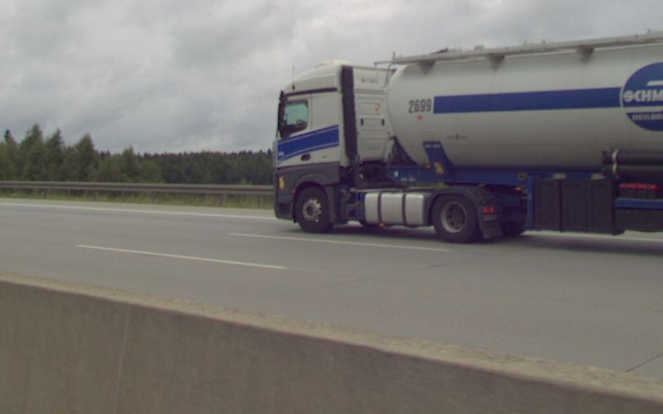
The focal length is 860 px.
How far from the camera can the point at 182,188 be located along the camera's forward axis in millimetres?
32222

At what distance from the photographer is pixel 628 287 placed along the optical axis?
1130cm

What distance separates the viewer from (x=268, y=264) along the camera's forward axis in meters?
14.5

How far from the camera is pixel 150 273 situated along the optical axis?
13600mm

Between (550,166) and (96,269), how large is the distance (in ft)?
27.2

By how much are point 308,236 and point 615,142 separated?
7.34 m

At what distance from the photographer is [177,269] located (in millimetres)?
13998

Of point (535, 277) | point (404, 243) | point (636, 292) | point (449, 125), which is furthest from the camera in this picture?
point (449, 125)

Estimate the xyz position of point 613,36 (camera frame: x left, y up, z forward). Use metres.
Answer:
(-5.16, 3.03, 15.46)

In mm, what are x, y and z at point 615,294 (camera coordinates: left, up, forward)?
(-3519, -1049, 10693)

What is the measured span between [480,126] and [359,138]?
261 centimetres

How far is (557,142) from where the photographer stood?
15.5m

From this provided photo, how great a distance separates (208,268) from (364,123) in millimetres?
5816

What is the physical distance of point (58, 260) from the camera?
15.5m

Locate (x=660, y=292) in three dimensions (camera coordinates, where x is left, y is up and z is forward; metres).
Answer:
(-4.14, -1.03, 10.84)

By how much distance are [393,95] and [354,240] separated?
3.11 meters

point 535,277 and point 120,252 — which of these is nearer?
point 535,277

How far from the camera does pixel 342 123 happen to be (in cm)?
1865

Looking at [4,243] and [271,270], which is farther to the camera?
[4,243]

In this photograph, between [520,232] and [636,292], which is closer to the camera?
[636,292]

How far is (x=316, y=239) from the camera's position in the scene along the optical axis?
18501 mm

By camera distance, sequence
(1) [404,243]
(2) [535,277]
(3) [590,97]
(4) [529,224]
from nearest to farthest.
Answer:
(2) [535,277] < (3) [590,97] < (4) [529,224] < (1) [404,243]

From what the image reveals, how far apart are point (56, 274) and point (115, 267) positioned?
1048 mm
